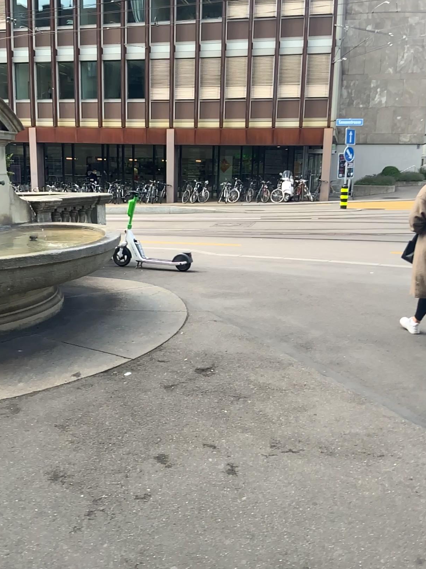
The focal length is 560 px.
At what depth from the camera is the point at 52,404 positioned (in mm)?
3458

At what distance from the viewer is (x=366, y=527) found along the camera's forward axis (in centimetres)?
236

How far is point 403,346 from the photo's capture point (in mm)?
4680

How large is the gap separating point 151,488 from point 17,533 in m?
0.61

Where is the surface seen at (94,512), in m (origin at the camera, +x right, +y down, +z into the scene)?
(-0.51, 0.98, 2.43)

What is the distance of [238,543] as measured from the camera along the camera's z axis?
224cm

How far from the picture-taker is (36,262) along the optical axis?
440 cm

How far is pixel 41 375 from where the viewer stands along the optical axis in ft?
12.7

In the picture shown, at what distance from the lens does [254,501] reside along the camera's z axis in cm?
252

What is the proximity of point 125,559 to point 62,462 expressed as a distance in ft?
2.67

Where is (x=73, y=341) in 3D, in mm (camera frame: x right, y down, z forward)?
(-1166, 476, 4628)

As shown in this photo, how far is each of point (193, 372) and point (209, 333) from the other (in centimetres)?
92

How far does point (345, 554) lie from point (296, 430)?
1017 mm

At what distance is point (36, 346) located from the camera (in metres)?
4.48

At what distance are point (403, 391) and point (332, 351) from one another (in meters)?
0.84

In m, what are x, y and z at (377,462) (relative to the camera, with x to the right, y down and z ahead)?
(0.83, 0.90, 2.87)

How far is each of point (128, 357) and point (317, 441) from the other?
1.74 metres

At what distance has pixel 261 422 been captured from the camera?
3.29m
